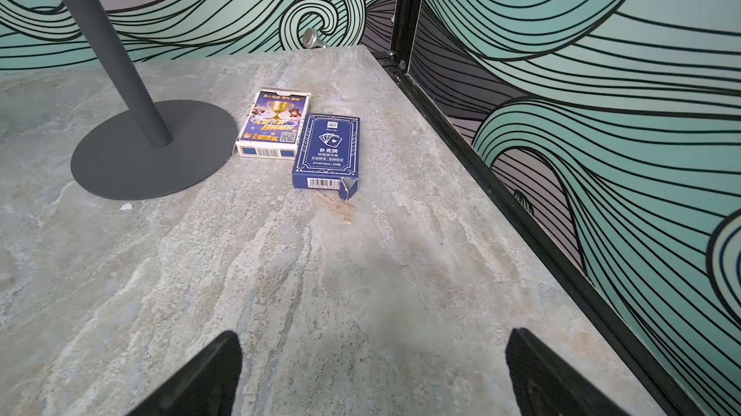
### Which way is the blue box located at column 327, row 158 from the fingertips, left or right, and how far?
43 millimeters to the left

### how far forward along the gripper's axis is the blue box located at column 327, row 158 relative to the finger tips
Approximately 192 millimeters

